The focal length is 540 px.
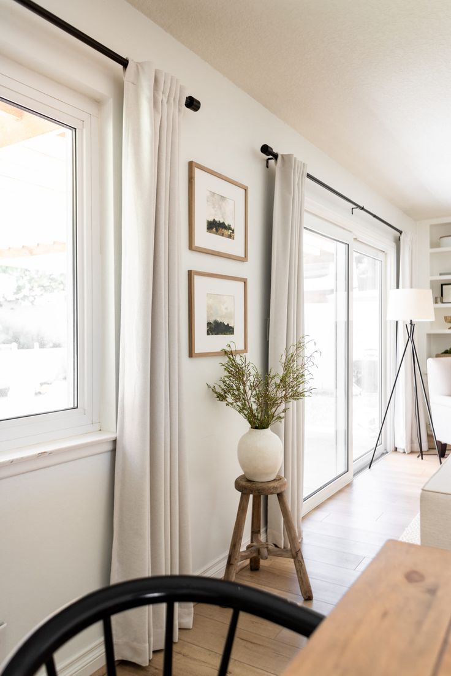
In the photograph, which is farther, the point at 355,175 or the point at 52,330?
the point at 355,175

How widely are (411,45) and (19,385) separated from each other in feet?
7.45

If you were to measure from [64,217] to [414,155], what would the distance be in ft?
9.78

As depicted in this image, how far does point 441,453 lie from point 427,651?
5033mm

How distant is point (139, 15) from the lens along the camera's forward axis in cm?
221

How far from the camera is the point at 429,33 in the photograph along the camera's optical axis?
2377 mm

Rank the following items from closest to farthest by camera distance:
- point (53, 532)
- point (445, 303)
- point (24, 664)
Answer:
point (24, 664), point (53, 532), point (445, 303)

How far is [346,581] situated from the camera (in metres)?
2.74

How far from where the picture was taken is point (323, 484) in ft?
13.7

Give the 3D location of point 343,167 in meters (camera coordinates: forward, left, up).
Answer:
(4.28, -0.94, 1.37)

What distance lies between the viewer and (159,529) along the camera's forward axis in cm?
212

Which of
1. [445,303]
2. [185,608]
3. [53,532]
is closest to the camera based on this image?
[53,532]

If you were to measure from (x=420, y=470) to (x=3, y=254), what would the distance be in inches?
172

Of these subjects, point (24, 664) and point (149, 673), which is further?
point (149, 673)

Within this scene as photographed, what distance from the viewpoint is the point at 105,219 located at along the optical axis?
7.04 ft

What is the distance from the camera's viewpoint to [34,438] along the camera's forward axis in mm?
1889

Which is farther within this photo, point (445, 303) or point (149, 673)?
point (445, 303)

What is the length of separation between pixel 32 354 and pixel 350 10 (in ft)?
6.14

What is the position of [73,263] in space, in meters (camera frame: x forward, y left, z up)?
(2.07, 0.59, 0.29)

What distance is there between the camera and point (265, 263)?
3.24 meters

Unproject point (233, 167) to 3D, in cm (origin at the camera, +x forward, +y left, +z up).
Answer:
(290, -4, 93)

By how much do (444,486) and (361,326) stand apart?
3.44 meters

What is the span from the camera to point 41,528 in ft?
6.02
